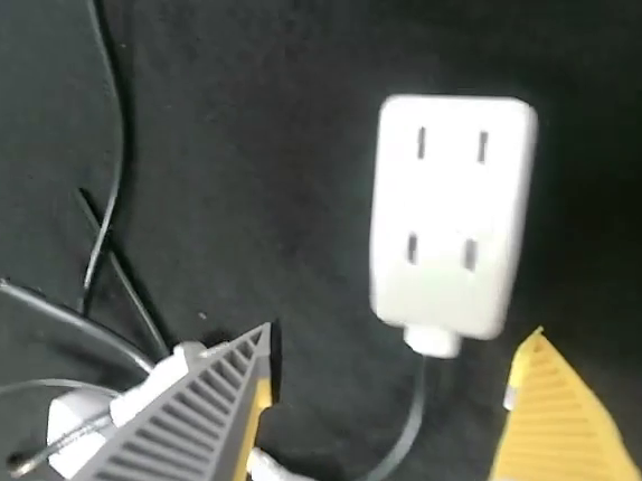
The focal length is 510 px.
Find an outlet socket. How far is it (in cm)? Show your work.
Pixel: (453, 214)
Endpoints: (438, 357), (460, 96)
Size in pixels = √((460 - 438)² + (357 - 96)²) = 262 px
True size ≈ 5.9 cm
Distance from the camera = focal length · true size / size in pixels = 510 · 5.9 / 262 = 11.5 cm
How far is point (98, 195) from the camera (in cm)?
20.2
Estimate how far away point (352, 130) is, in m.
0.144
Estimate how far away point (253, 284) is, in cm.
17.0
